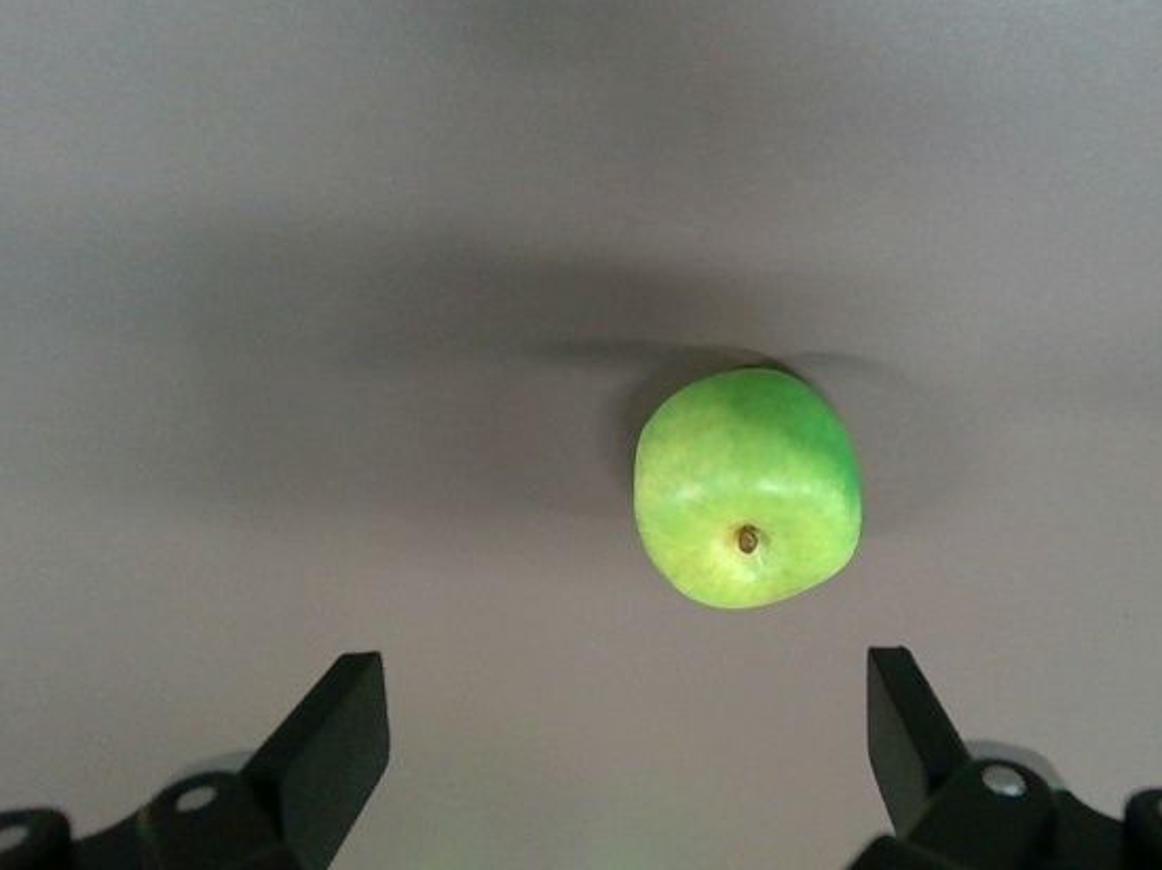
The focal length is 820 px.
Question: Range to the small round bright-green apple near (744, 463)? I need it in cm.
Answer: roughly 26.1 centimetres

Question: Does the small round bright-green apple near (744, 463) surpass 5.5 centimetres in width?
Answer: yes

